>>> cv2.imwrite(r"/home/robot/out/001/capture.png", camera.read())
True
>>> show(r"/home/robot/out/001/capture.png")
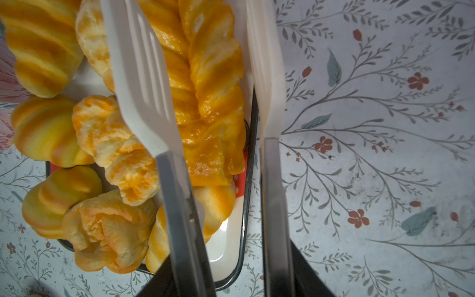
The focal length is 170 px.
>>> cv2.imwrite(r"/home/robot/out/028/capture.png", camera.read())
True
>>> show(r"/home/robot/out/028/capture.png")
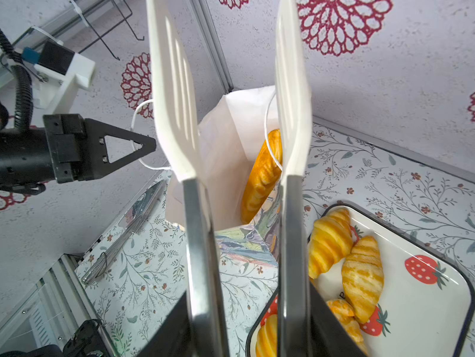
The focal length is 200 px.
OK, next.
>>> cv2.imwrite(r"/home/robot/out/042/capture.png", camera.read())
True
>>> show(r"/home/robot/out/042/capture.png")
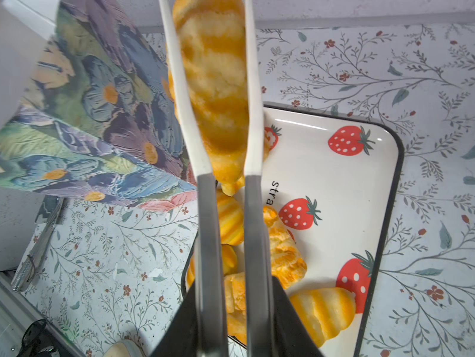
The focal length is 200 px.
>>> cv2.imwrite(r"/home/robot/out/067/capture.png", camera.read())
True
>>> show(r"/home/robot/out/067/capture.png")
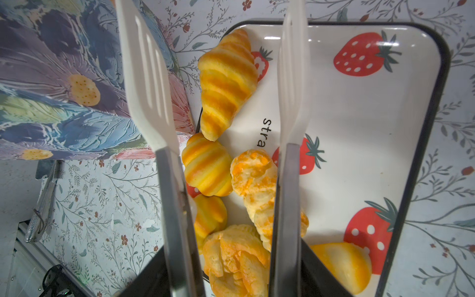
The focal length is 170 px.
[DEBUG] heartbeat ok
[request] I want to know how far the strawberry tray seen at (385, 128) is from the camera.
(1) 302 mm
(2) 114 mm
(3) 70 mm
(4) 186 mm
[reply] 4
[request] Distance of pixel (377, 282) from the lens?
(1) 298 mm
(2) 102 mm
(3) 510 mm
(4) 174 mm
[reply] 4
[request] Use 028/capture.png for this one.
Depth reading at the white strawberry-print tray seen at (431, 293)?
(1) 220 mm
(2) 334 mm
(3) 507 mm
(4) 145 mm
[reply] 2
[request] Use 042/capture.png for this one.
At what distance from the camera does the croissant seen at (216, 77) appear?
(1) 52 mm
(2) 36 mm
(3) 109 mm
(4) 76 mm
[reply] 3
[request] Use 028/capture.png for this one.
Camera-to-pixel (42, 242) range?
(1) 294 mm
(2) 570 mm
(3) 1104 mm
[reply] 2
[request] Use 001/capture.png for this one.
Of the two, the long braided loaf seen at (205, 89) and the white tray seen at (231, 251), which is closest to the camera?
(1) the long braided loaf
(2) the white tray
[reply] 1
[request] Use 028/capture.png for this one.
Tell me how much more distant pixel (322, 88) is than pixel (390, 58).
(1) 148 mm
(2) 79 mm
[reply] 1
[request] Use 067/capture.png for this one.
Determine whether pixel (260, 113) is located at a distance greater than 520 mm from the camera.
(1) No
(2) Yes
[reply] 1
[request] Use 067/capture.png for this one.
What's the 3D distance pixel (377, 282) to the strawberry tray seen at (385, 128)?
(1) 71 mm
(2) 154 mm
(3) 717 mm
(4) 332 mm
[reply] 2
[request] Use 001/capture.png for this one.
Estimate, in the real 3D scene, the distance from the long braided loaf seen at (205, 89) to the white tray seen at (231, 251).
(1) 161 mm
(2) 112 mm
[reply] 1
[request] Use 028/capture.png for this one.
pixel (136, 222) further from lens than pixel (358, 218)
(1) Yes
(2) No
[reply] 1
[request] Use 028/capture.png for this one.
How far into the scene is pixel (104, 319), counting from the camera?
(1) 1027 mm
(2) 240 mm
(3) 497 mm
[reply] 3
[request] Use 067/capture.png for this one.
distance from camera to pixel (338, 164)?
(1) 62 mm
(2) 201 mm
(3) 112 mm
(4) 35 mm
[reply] 2
